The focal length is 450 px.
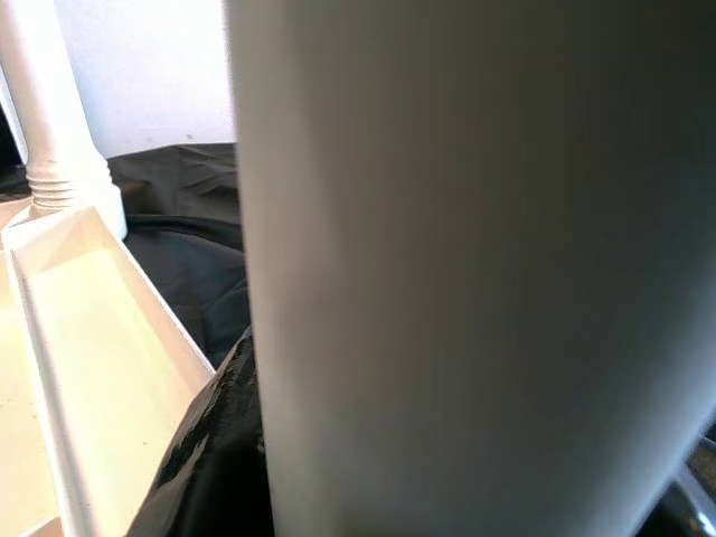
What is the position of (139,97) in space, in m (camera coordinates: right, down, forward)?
(-0.261, -0.196, 0.532)

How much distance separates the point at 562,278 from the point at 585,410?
18mm

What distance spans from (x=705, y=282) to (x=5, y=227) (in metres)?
0.337

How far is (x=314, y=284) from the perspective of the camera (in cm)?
5.8

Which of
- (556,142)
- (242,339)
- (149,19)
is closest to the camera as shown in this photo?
(556,142)

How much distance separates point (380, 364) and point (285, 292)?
1.6cm

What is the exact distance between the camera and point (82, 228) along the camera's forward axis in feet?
0.938

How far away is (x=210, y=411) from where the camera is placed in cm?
6.7

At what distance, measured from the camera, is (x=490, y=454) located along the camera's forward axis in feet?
0.189

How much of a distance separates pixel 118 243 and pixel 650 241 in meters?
0.296

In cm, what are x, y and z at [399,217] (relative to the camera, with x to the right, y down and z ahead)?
(0.5, -0.5, 5.0)

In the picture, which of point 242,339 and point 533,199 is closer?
point 533,199

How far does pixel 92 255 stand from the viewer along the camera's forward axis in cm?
28.7

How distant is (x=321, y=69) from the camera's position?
0.049 m

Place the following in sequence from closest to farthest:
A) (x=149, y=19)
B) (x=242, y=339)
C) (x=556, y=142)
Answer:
(x=556, y=142) < (x=242, y=339) < (x=149, y=19)

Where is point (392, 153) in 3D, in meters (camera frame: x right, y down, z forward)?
(0.004, -0.012, 0.048)

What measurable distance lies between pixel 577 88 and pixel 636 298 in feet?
0.074

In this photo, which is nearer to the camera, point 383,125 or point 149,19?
point 383,125

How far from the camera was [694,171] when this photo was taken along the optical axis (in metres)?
0.043

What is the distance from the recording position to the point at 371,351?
57 mm

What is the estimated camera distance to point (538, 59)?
43mm

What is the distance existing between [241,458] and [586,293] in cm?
5.0

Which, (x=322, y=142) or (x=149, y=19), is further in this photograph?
(x=149, y=19)
